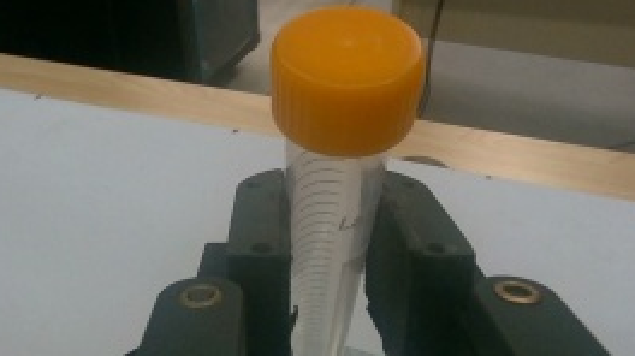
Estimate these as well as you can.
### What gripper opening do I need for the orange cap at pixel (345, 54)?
0.8 inches

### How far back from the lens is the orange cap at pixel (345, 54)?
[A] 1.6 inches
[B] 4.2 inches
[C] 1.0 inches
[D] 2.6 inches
D

